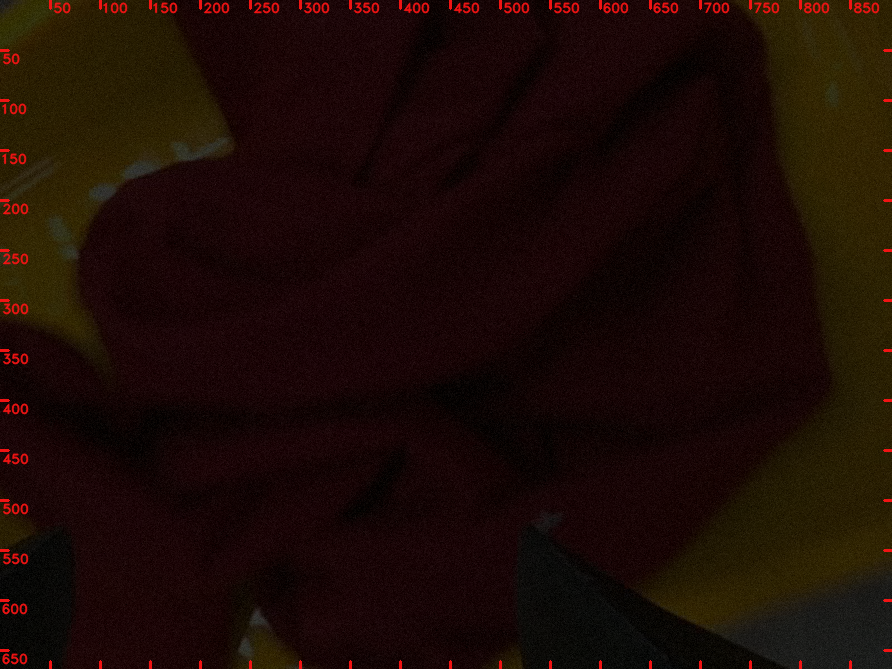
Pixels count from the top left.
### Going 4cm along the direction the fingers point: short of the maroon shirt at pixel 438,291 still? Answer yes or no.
Yes.

